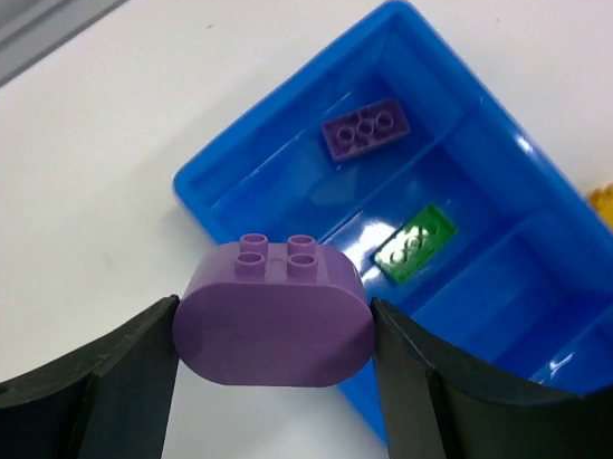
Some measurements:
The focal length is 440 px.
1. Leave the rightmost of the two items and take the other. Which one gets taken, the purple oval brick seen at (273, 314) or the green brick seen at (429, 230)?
the purple oval brick
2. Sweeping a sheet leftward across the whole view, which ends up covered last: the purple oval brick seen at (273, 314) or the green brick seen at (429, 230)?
the purple oval brick
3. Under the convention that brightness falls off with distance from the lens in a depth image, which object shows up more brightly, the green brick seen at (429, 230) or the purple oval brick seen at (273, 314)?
the purple oval brick
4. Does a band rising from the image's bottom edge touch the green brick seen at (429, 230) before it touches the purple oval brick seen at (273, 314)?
no
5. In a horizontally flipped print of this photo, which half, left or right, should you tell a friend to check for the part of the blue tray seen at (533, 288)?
left
